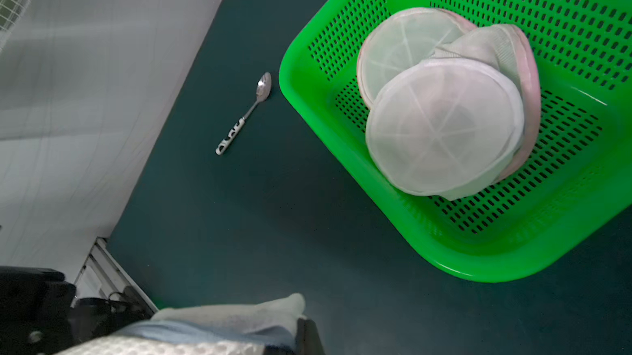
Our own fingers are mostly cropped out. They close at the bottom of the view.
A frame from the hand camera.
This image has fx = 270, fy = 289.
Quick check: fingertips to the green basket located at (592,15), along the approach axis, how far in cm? 23
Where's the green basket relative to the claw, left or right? right
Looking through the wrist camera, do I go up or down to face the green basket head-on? up
